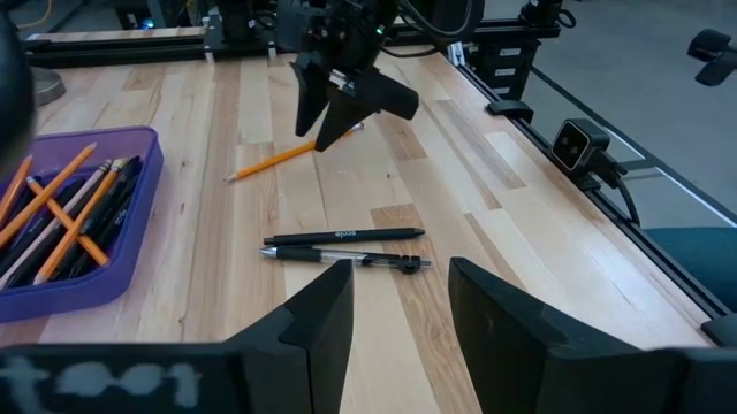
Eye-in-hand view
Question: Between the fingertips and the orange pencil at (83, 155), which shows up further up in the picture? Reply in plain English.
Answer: The orange pencil at (83, 155) is further up in the picture.

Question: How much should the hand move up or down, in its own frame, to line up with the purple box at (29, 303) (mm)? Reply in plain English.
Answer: According to the wrist camera, the purple box at (29, 303) sits relative to the claw's center line at 94 mm down.

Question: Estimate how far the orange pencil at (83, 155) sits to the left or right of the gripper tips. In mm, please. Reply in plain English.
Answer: For the fingers to line up with the orange pencil at (83, 155), the hand should shift 306 mm left.

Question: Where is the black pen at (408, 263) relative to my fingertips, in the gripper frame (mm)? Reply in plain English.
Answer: Using the gripper's own axes, the move from the fingertips to the black pen at (408, 263) is 20 mm right, 93 mm down and 182 mm forward.

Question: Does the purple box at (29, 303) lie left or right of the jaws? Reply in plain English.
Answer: To reach the purple box at (29, 303), the hand has to go left.

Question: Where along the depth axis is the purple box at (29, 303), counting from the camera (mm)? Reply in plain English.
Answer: The purple box at (29, 303) appears at a camera distance of 259 mm.

